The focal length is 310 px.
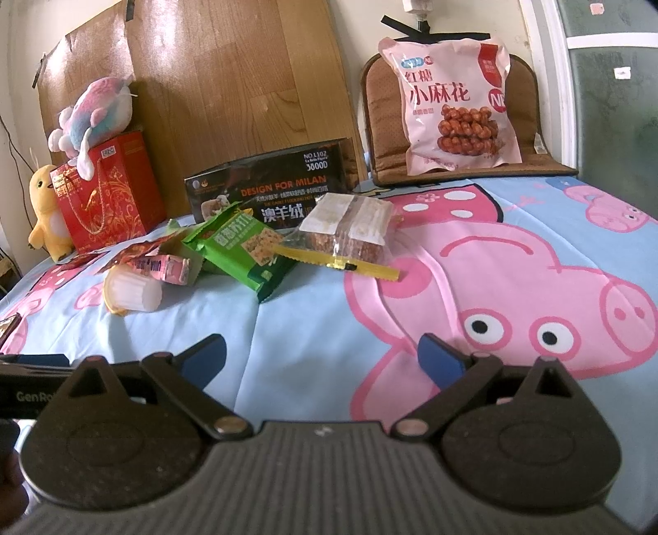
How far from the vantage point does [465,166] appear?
0.431 meters

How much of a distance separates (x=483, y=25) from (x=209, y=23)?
52.3 cm

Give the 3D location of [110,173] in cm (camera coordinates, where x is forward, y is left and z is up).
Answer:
(43.9, 38.2, 16.5)

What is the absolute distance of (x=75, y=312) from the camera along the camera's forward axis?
0.262m

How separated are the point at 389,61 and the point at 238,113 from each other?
28.1 cm

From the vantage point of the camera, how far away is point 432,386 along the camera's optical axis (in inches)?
5.05

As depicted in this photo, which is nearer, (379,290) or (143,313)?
(379,290)

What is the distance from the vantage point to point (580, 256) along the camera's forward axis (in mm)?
176

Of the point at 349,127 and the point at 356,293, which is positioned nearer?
the point at 356,293

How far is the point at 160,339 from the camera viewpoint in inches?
7.79

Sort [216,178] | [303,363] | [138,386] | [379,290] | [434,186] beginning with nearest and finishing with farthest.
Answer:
[138,386], [303,363], [379,290], [216,178], [434,186]

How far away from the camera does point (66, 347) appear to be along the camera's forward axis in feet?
0.671

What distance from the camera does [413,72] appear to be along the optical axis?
1.267 ft

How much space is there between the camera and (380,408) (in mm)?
125

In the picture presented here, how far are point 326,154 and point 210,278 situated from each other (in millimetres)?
166

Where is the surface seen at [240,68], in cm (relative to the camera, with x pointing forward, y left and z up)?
(45.4, 14.5, 34.9)

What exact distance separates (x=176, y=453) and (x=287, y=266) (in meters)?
0.195

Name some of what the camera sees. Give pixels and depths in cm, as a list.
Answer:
- green cracker pack (243, 251): 21.9 cm
- white jelly cup (132, 290): 22.2 cm
- black box (272, 194): 32.9 cm
- pink carton (165, 268): 23.0 cm
- big pink snack bag (452, 99): 38.3 cm
